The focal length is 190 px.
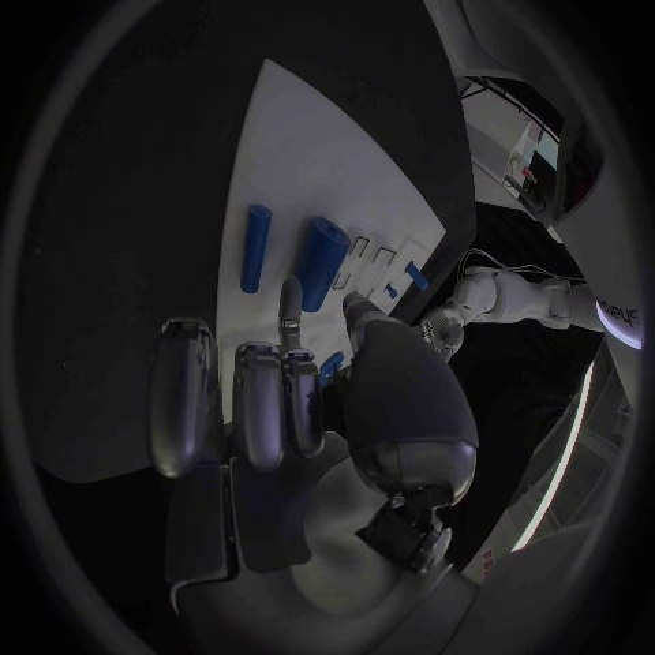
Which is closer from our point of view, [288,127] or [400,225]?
[288,127]

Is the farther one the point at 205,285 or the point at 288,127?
the point at 205,285

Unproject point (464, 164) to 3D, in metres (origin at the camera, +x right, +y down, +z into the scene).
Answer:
(0.223, -0.206, 0.195)

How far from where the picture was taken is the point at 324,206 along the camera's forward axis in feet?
0.425

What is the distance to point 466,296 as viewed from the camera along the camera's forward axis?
0.343 m

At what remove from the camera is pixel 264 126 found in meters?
0.072

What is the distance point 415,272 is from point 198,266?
0.290 meters

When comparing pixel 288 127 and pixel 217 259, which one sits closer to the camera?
pixel 288 127

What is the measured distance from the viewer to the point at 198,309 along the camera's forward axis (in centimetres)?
12.3

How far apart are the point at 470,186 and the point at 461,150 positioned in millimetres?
120

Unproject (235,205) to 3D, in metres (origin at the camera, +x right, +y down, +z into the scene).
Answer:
(-0.052, -0.058, 0.092)

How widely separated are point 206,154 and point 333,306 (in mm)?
194

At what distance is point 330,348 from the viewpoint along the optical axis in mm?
331

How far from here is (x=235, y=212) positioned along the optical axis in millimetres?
95

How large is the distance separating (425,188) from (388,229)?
7.1cm

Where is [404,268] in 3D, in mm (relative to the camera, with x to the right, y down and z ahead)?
(135, -79, 283)

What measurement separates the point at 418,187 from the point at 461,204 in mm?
207

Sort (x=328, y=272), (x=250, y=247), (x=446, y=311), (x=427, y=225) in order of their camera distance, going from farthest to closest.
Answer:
(x=446, y=311), (x=427, y=225), (x=328, y=272), (x=250, y=247)

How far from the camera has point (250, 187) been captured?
0.091 m

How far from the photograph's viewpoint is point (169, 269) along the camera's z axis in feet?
0.301

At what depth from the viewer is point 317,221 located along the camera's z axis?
125 mm

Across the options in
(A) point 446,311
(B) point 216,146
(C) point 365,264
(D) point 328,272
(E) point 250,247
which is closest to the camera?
(B) point 216,146

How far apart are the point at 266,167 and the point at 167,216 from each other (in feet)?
0.201
